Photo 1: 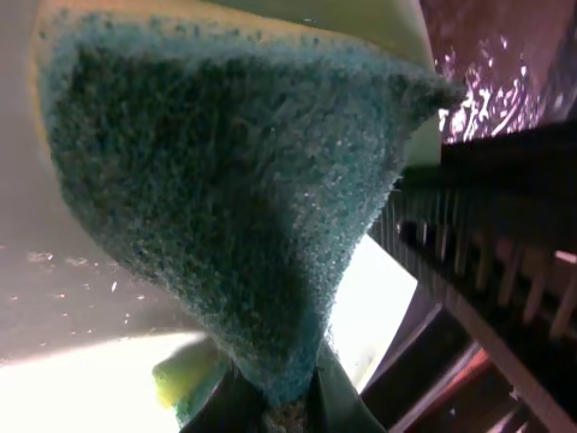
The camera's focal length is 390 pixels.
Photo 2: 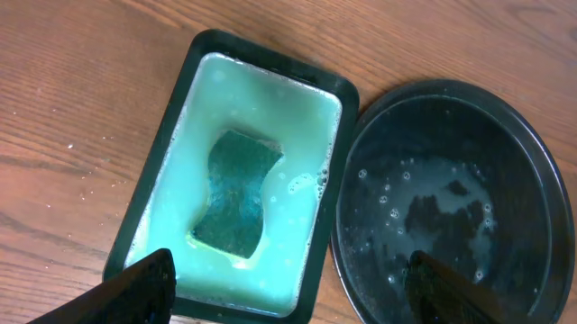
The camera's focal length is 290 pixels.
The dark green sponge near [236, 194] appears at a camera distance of 30.8cm.
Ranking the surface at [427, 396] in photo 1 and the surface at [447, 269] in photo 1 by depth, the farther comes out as the surface at [427, 396] in photo 1.
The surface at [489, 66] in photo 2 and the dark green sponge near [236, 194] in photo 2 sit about 41.8cm from each other.
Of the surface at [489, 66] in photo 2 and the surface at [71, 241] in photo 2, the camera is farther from the surface at [489, 66] in photo 2.
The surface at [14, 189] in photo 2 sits 26.6cm from the camera.
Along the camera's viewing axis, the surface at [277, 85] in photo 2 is 33.7cm out.
